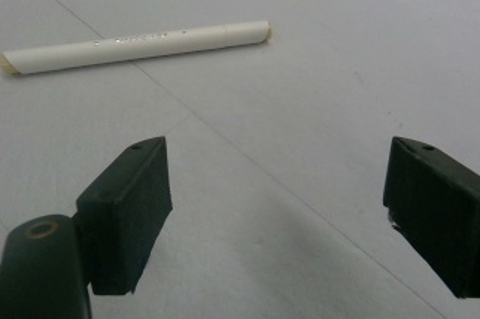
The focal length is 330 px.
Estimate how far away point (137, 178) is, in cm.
7.3
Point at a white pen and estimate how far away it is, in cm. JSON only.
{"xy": [29, 61], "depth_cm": 16.9}
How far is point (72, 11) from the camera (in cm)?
20.7
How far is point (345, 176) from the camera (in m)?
0.15
